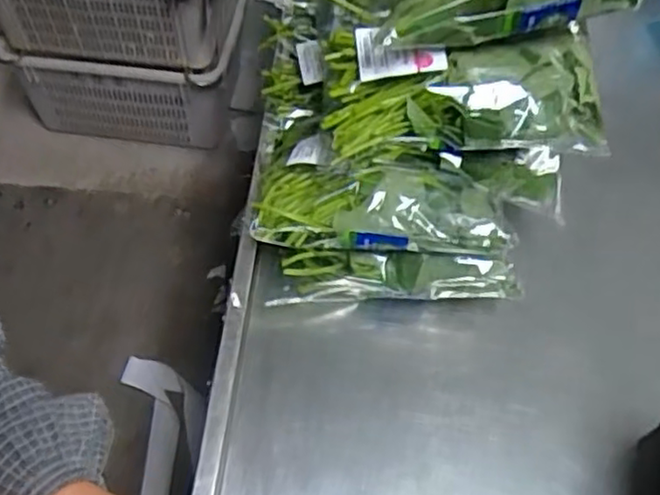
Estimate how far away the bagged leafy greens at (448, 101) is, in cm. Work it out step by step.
Edge pixels: (325, 94), (598, 87)
True size: about 26.6 cm
Apparent size = sqrt((598 - 325)^2 + (94 - 87)^2) = 273 px
Focal length: about 670 px
Distance from the camera = focal length * true size / apparent size = 670 * 26.6 / 273 = 65.3 cm
